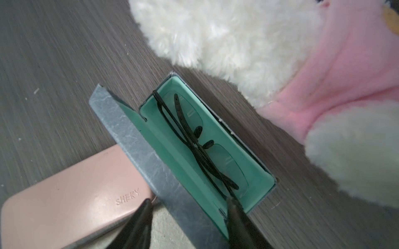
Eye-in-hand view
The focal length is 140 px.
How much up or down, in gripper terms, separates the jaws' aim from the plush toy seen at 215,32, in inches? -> 3.8 inches up
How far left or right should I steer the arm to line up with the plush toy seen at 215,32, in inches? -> 0.5 inches to the right
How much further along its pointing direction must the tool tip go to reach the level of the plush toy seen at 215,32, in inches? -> 1.1 inches
